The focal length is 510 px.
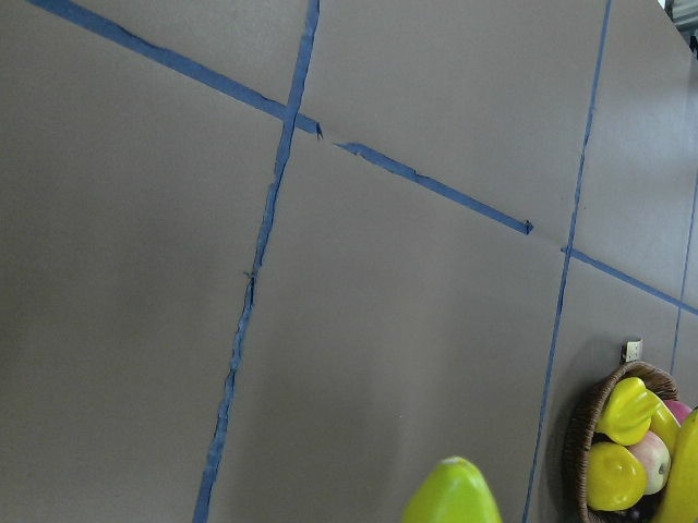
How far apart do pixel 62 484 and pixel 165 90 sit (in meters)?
0.219

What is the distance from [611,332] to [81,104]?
663mm

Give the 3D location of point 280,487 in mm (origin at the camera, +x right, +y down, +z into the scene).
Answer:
(-48, 155, 352)

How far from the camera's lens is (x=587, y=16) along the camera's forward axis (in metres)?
0.587

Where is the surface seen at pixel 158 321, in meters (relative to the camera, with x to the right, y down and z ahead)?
(-0.109, 0.033, 0.291)

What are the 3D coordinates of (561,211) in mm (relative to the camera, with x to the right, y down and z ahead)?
(240, -60, 575)

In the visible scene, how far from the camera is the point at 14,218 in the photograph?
0.244 m

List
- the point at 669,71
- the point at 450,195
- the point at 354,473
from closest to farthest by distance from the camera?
the point at 354,473 < the point at 450,195 < the point at 669,71

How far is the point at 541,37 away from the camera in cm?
52.8

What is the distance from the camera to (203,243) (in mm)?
305

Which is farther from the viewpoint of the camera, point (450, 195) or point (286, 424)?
point (450, 195)

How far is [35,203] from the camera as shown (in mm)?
249

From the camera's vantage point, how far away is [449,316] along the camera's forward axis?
1.508 ft

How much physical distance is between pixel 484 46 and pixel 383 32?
130 mm

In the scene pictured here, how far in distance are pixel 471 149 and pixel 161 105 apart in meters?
0.282

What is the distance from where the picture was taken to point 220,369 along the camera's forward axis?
1.043ft

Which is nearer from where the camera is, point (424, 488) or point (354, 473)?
point (424, 488)

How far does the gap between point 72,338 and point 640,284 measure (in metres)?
0.735

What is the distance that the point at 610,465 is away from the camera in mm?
561

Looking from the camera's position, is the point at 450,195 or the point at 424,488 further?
the point at 450,195

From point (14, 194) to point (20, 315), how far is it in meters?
0.059

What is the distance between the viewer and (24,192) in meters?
0.246

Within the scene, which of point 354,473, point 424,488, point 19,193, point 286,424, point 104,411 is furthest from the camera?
point 354,473
